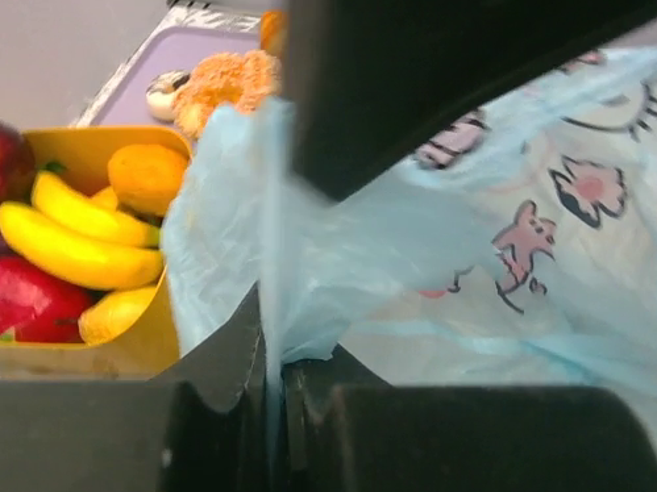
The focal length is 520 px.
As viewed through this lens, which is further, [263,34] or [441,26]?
[263,34]

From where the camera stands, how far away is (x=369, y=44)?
66mm

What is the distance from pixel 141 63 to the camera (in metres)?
0.68

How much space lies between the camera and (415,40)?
6.7cm

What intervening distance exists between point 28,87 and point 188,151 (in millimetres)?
306

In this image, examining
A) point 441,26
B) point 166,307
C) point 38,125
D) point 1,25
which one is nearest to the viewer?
point 441,26

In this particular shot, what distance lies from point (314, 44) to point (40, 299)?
1.424ft

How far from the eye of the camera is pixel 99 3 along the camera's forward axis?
645 millimetres

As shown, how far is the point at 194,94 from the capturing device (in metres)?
0.51

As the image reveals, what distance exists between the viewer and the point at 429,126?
3.12 inches

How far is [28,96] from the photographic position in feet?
1.95

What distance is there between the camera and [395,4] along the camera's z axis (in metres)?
0.06

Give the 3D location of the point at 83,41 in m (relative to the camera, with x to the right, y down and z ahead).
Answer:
(-0.321, -0.269, 0.641)

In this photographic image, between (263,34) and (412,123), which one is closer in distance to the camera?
(412,123)

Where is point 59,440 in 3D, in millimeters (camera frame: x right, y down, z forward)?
(-16, 12, 30)

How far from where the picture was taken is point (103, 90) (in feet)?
2.23

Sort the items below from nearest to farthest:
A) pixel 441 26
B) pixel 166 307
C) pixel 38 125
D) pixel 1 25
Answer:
pixel 441 26 → pixel 166 307 → pixel 1 25 → pixel 38 125

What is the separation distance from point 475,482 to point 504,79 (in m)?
0.06

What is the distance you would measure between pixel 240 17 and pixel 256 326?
0.69m

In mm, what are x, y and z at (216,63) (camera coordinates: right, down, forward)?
(-117, -191, 526)

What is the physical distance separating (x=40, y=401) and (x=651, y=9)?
81mm

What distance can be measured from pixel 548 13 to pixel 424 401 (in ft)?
0.19

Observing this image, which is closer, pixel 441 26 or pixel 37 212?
pixel 441 26
